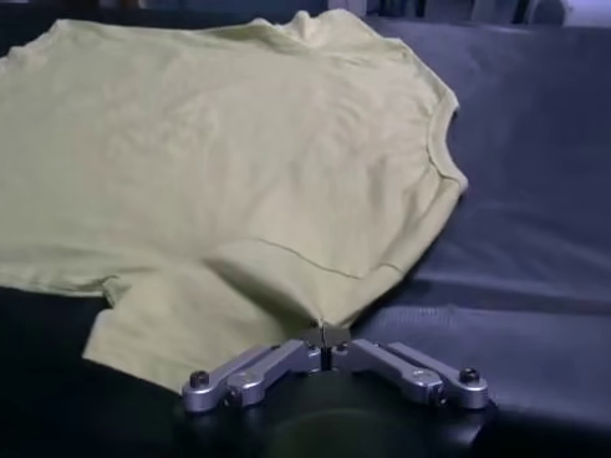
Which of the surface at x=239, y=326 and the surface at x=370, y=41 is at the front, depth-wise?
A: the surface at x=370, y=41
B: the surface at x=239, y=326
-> B
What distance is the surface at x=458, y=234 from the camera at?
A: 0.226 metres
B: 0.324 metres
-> B
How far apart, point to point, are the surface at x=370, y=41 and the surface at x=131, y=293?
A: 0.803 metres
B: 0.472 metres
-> B
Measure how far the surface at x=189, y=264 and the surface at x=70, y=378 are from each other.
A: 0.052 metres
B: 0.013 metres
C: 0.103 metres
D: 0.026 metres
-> C
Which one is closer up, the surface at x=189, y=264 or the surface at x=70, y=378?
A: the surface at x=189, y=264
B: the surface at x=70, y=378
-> B
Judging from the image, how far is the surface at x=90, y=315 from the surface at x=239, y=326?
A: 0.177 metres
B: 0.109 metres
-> B
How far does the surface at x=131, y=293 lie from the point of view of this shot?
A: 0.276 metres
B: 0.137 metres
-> A
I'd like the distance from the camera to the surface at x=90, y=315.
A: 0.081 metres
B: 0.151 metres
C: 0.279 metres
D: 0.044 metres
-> C
